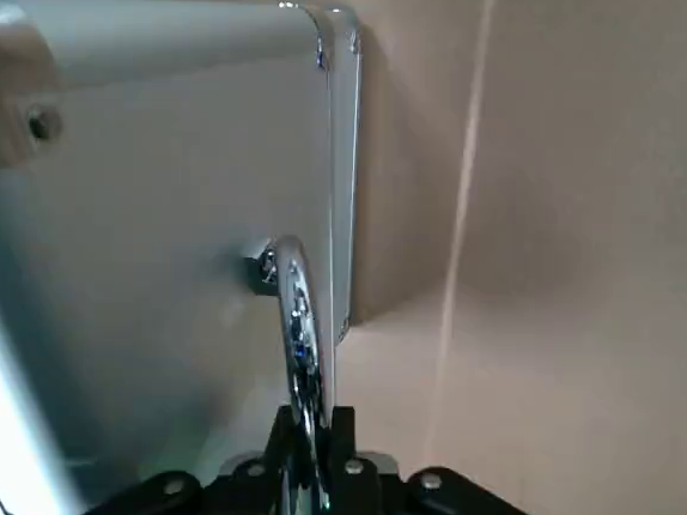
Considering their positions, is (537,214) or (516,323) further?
(516,323)

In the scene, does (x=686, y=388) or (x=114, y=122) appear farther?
(x=686, y=388)

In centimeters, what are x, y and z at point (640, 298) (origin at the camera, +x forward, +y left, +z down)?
(27.7, -18.0, 2.5)

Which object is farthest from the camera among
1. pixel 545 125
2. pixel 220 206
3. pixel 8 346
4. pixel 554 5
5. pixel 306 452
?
pixel 545 125

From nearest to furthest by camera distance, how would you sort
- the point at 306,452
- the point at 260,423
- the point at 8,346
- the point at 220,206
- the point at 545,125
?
the point at 8,346 → the point at 306,452 → the point at 220,206 → the point at 260,423 → the point at 545,125

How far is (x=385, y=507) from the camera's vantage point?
3.65 inches

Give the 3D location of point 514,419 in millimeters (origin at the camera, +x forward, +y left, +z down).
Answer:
(359, -133, 127)

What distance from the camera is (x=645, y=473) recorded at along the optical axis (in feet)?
1.06

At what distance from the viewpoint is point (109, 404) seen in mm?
117

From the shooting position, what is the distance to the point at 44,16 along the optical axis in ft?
0.31

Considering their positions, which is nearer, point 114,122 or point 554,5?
point 114,122

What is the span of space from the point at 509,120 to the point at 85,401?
0.842ft

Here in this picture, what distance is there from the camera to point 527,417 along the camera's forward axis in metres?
0.35

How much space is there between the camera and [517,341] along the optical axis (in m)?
0.33

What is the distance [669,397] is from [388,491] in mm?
276

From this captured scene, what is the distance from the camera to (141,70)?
112mm

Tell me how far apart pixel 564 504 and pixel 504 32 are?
13.96 inches

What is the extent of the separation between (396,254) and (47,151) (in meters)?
0.28

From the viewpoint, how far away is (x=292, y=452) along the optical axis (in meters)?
0.12

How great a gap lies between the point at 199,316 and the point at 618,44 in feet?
0.79

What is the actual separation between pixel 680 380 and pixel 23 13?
35.7 cm

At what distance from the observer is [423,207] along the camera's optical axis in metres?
0.32

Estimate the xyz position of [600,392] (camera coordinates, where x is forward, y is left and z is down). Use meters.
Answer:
(0.315, -0.177, 0.093)
